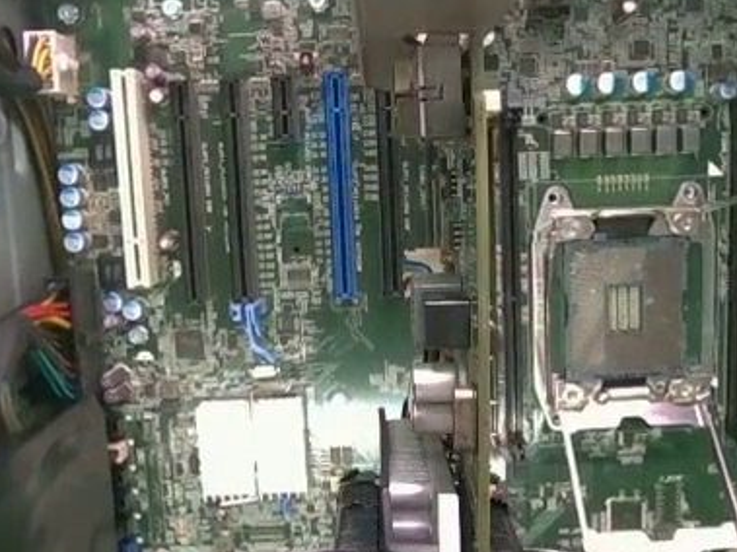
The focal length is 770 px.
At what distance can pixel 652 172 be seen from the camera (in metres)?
0.311

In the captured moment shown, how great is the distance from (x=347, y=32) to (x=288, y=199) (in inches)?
2.79

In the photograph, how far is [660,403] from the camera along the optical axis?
31.6 cm

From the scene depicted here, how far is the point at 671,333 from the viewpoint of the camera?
1.042ft

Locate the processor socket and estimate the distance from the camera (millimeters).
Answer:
(619, 298), 316 millimeters

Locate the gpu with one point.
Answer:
(481, 335)

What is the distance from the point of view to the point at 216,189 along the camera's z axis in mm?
313

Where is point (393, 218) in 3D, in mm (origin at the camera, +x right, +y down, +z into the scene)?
(10, -23, 313)

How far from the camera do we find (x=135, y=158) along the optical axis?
0.981ft

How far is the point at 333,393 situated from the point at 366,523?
197 millimetres

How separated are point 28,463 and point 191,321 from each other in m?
0.094

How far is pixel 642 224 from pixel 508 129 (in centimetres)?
6.9

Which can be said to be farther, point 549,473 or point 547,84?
point 549,473

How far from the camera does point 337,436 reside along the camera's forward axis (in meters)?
0.326

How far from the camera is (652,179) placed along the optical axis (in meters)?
0.311

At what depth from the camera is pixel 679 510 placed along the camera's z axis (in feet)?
1.084

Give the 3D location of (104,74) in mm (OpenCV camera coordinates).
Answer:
(-106, -81, 307)
